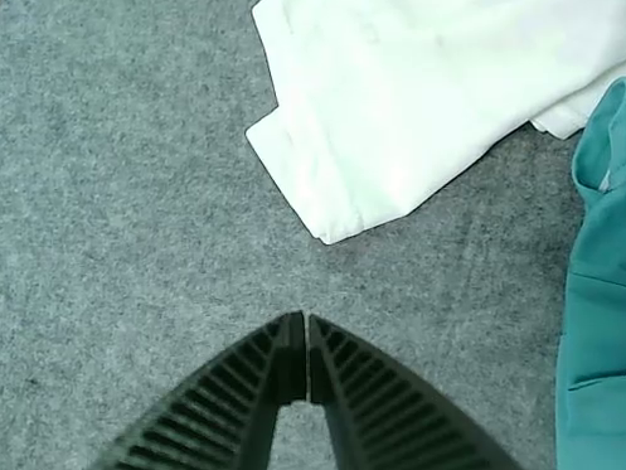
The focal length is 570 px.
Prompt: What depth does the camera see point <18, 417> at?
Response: Around 344 mm.

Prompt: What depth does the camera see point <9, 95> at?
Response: Around 399 mm.

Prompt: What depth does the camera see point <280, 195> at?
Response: Around 325 mm.

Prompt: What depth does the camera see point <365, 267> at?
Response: Around 301 mm.

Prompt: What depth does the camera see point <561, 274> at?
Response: Around 273 mm.

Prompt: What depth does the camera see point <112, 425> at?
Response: Around 326 mm.

